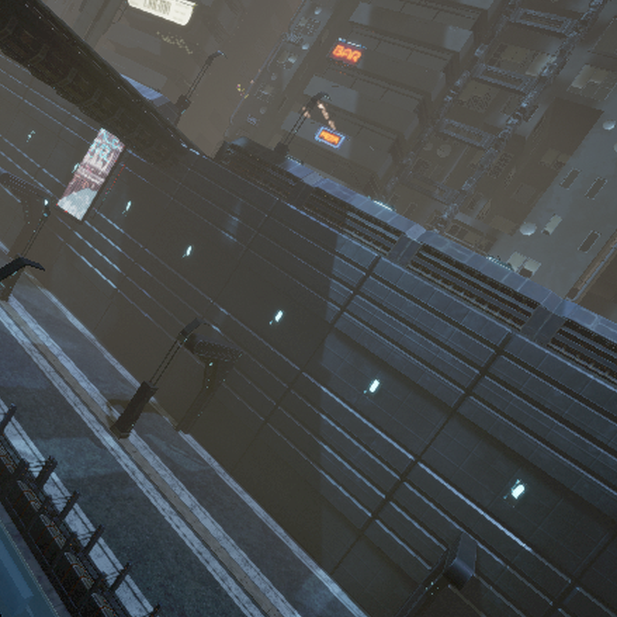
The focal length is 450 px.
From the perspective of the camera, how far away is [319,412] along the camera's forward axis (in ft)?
63.0

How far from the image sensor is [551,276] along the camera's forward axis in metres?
29.1

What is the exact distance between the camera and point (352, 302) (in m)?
19.7

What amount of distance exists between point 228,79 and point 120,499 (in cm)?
4756

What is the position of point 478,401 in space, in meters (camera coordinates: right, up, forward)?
(6.22, -3.50, 17.22)

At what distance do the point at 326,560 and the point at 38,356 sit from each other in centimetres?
1507

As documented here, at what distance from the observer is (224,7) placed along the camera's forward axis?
44.9 metres

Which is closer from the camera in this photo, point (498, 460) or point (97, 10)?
point (498, 460)

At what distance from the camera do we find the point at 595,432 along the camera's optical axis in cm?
1576

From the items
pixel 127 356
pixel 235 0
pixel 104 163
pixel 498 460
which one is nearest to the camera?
pixel 498 460

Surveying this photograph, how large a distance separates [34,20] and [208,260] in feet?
38.5

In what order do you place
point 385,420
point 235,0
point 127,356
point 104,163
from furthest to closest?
point 235,0 → point 104,163 → point 127,356 → point 385,420

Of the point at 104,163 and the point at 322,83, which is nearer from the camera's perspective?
the point at 104,163

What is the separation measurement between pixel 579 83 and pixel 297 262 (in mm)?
23526

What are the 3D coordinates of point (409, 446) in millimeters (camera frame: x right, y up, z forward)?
(3885, -5451, 17806)

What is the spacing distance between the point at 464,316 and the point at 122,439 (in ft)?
46.6

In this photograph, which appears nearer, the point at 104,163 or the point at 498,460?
the point at 498,460

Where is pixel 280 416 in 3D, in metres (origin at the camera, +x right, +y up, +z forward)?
(-1.32, -4.86, 19.71)

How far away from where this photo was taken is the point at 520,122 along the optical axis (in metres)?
30.4

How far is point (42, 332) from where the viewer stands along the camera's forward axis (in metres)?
21.1

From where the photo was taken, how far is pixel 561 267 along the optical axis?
29034 mm

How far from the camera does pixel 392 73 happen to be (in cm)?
3266

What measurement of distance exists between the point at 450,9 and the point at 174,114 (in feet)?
65.1
